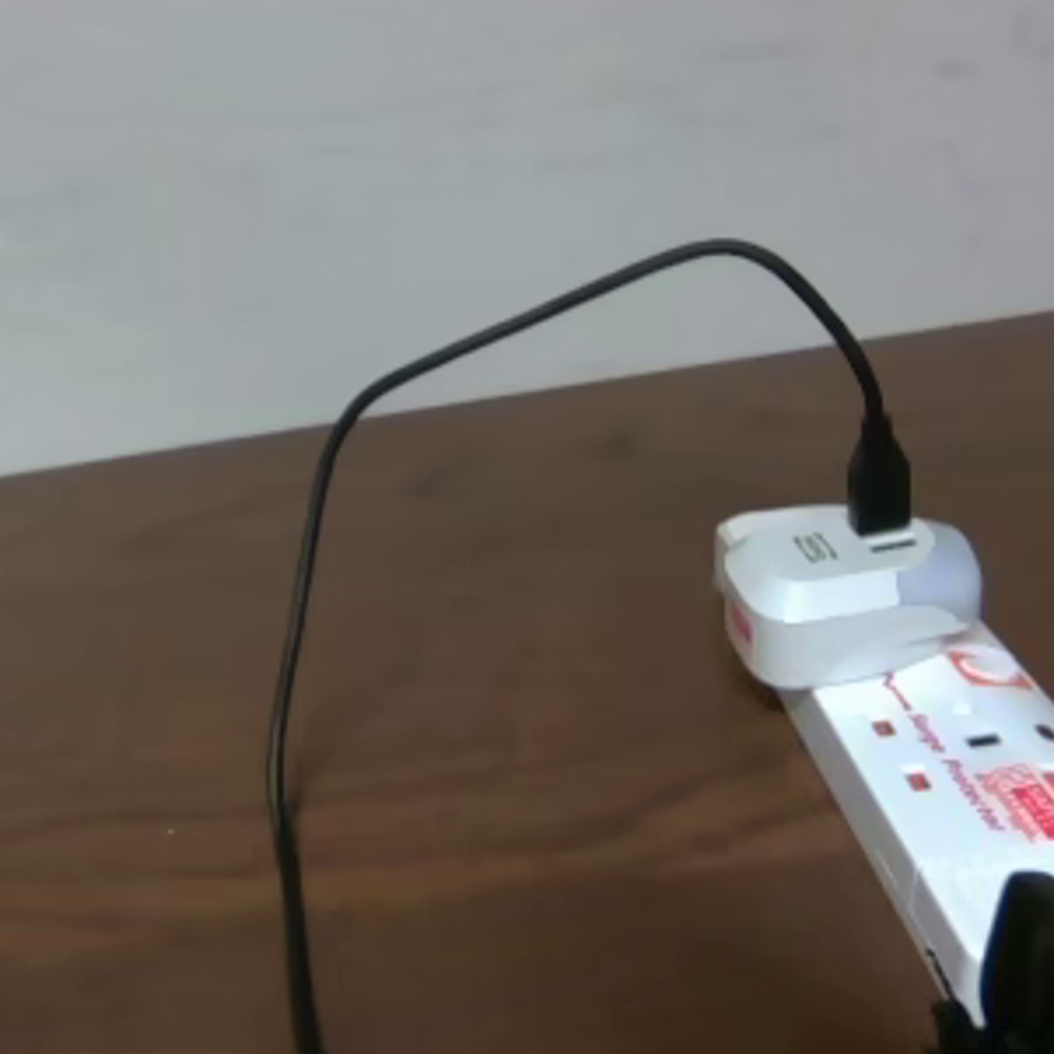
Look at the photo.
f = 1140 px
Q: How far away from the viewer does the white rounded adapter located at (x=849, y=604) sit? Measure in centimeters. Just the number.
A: 32.1
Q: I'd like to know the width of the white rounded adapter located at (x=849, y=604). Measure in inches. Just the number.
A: 2.8
